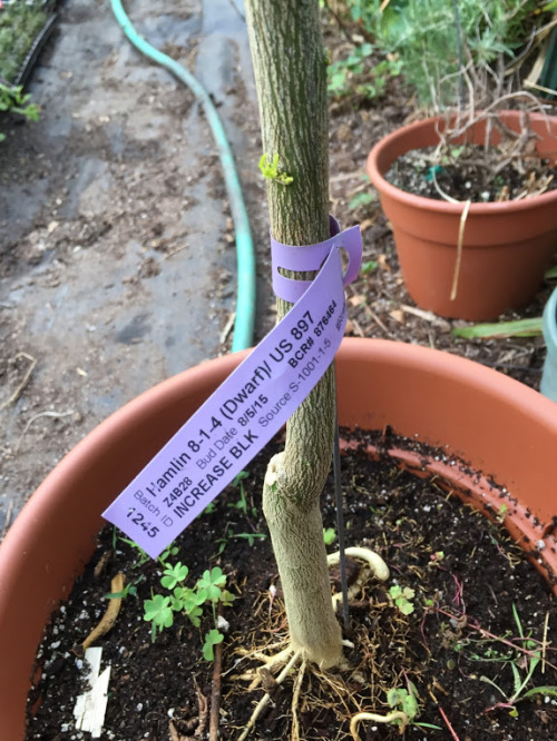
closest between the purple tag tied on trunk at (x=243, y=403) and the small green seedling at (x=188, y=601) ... purple tag tied on trunk
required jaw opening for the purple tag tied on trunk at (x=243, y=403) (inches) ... 1.0
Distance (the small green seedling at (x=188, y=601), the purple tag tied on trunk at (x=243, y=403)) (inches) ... 7.1
